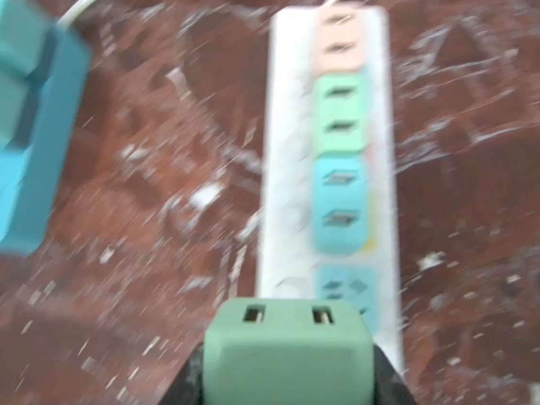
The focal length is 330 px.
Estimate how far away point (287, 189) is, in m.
0.201
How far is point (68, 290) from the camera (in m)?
0.222
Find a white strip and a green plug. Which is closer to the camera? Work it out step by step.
White strip: pixel (283, 134), depth ≈ 21.2 cm
Green plug: pixel (283, 347), depth ≈ 7.4 cm
Comparison: 7.4 < 21.2
Closer: green plug
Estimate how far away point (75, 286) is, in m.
0.223
